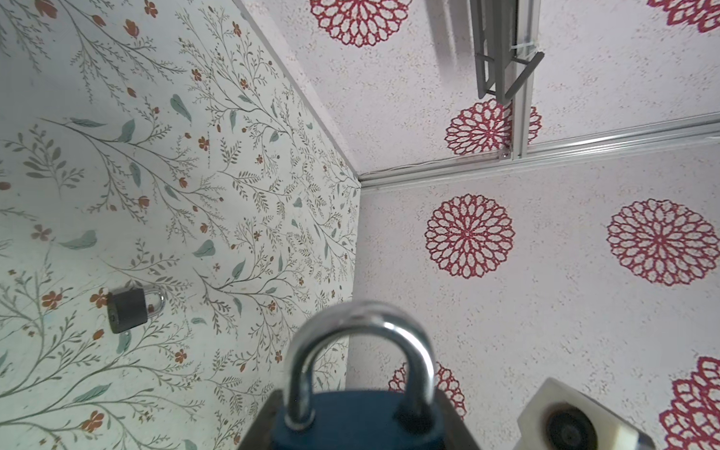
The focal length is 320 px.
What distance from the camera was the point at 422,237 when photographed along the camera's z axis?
2.742 ft

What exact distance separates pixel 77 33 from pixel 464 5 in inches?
20.15

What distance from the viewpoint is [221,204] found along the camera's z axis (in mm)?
430

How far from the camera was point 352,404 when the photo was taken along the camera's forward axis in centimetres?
8.1

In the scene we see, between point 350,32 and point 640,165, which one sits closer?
point 350,32

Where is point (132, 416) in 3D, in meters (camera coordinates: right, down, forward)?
(-0.215, 0.169, 0.305)

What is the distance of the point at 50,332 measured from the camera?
0.253 meters

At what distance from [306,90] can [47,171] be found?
1.631 feet

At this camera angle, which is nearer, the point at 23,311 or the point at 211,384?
the point at 23,311

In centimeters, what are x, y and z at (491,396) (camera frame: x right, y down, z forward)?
(26.1, 32.0, 64.8)

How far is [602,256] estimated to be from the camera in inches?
25.84

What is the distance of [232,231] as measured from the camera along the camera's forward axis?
0.442 meters

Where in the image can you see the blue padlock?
[352, 441]

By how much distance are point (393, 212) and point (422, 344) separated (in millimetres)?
836

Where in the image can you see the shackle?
(361, 336)

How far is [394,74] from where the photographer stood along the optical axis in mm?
647

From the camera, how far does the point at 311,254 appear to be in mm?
629

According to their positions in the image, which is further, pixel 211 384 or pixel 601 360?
pixel 601 360

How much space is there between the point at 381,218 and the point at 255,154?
471 millimetres

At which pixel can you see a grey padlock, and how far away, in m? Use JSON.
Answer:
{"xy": [131, 308], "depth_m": 0.303}
